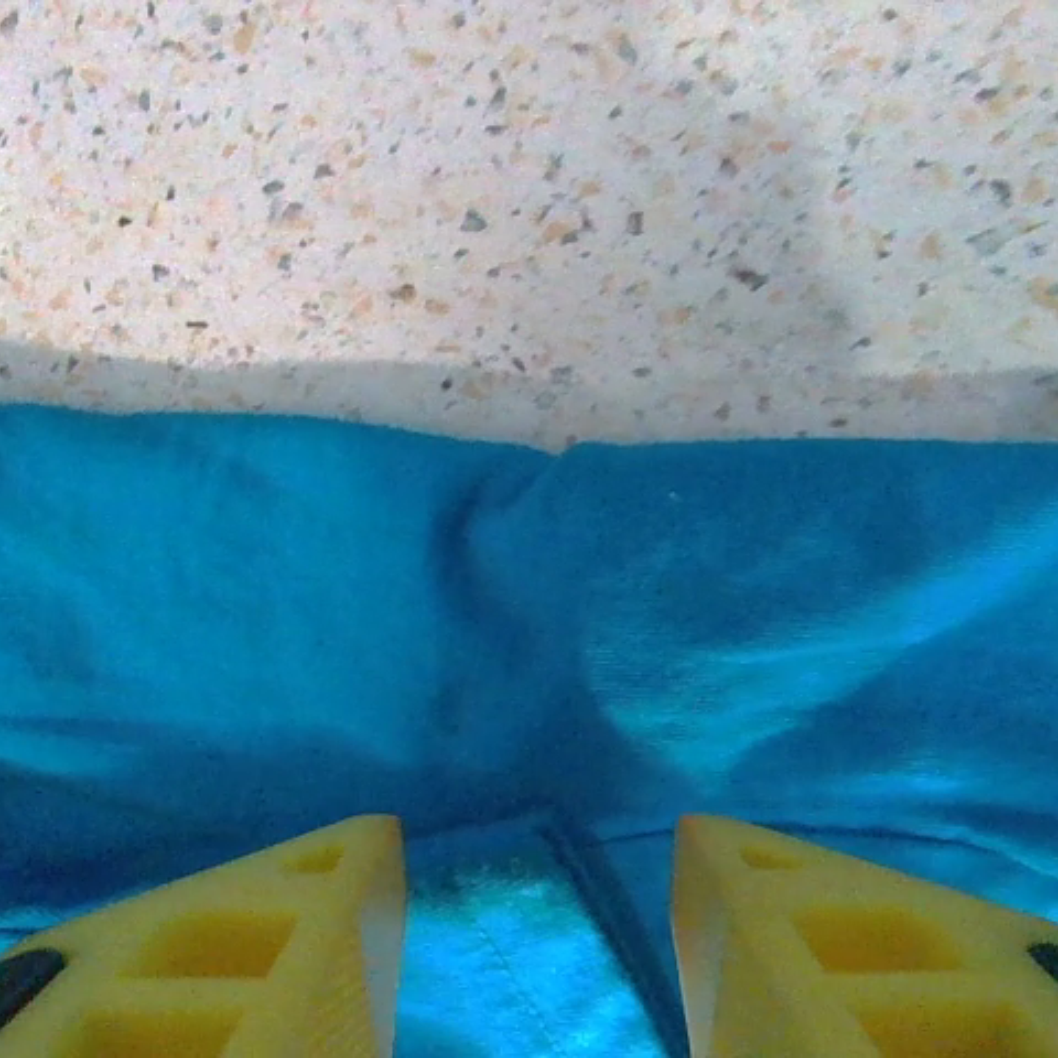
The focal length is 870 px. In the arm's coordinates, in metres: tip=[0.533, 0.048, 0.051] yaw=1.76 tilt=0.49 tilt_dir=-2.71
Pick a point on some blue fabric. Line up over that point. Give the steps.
Blue fabric: pixel (126, 651)
Spot straight below the gripper: (556, 799)
Gap right in the picture ≈ -0.062 m
Gap up in the picture ≈ 0.019 m
Picture right, in the arm's axes = (cos(yaw), sin(yaw)) = (cos(1.76), sin(1.76)) = (-0.188, 0.982)
Picture up, in the arm's axes = (-sin(yaw), cos(yaw)) = (-0.982, -0.188)
Move = gap right × picture right + gap up × picture up = -0.062 × (-0.188, 0.982) + 0.019 × (-0.982, -0.188) = (-0.007, -0.064) m
Goal = tip + move = (0.533, 0.048) + (-0.007, -0.064) = (0.526, -0.016) m
Distance to move = √((-0.007)² + (-0.064)²) = 0.064 m
Lined up already (within 0.02 m)? 0.064 ≥ 0.02, so no
